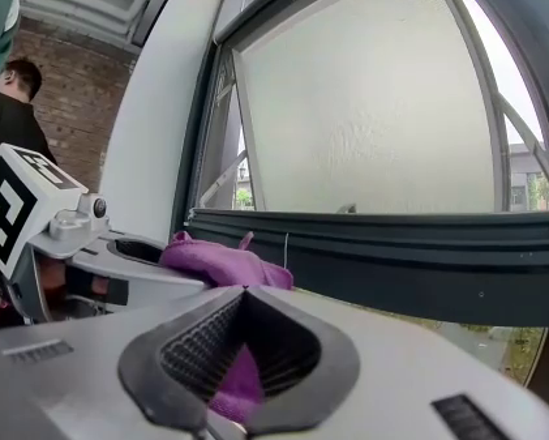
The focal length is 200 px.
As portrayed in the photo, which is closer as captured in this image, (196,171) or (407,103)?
(407,103)

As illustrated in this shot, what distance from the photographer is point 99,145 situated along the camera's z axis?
3.626 ft

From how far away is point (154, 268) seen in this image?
0.12m

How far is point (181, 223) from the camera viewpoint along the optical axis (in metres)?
0.61

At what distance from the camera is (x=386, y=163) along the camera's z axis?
0.41m

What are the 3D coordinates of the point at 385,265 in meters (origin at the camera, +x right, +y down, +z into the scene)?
(0.144, 0.062, 0.246)

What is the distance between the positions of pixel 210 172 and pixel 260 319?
2.016 ft

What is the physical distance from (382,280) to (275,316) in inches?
8.70

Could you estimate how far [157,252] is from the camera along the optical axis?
0.17 meters

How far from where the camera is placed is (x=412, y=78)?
0.33 meters

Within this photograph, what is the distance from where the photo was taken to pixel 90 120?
101.0 cm

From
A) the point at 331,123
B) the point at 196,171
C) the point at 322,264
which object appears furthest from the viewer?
the point at 196,171

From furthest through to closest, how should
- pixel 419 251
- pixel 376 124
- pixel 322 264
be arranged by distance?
pixel 376 124, pixel 322 264, pixel 419 251

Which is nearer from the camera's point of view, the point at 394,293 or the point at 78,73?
the point at 394,293

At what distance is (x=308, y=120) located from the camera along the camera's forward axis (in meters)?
0.53

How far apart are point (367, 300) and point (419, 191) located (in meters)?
0.26

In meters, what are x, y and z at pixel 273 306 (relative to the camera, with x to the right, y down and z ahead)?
(0.000, 0.039, 0.089)

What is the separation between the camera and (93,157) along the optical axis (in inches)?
42.80

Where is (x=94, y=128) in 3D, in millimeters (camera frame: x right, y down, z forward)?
(-1387, -663, 1046)

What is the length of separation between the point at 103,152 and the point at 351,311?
5.906 feet

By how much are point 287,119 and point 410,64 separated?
1.219 feet

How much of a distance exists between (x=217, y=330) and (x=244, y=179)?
69.9cm

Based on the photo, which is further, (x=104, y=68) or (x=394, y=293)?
(x=104, y=68)
